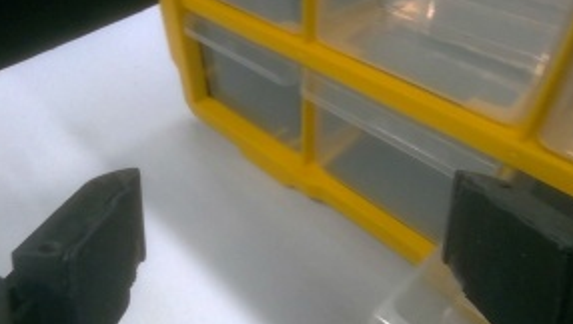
How far is the spot at column 339, row 65 from me, looking through this camera in mm?

235 millimetres

How far back from the lens is the spot at column 273, row 225 in mm?

306 millimetres

How far into the scene is the spot at column 21, row 157, counting from the camera in mm?

360 millimetres

ok so the spot at column 495, row 37 and the spot at column 431, row 217, which one is further away from the camera in this shot

the spot at column 431, row 217

Tell me the distance between the camera and the spot at column 331, row 45. [mm]

240 millimetres

Is the separation between the spot at column 543, row 21 and the camera under 68 millimetres? (yes/no)

no

Work out how far the spot at column 21, row 157 is from the spot at column 273, row 225. [mm]

232 millimetres

